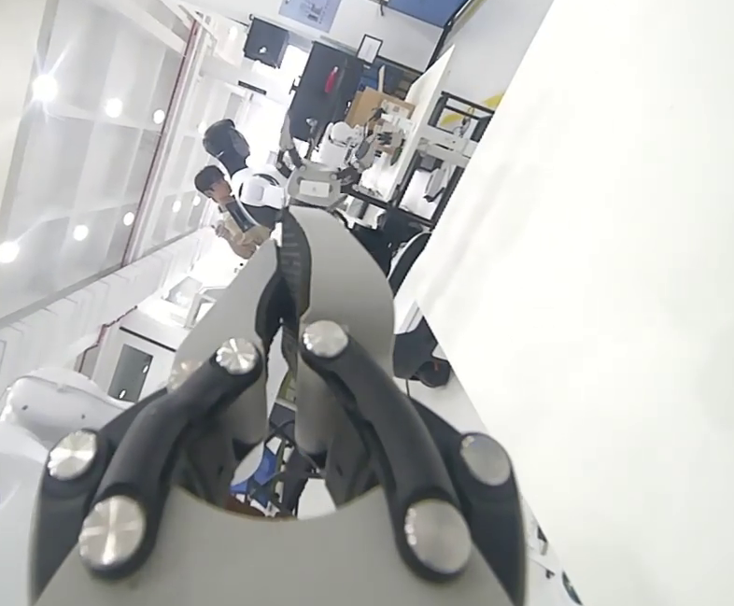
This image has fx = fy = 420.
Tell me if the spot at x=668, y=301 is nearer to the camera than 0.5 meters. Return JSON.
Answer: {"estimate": true}
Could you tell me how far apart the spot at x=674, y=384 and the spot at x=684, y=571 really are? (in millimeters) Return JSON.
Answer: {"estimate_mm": 82}
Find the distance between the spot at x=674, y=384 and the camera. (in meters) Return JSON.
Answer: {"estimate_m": 0.247}
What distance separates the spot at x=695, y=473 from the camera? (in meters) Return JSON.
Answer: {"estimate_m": 0.223}
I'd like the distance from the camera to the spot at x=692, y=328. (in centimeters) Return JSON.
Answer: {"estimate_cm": 24.7}
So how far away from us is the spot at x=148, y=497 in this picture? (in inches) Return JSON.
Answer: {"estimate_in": 2.5}
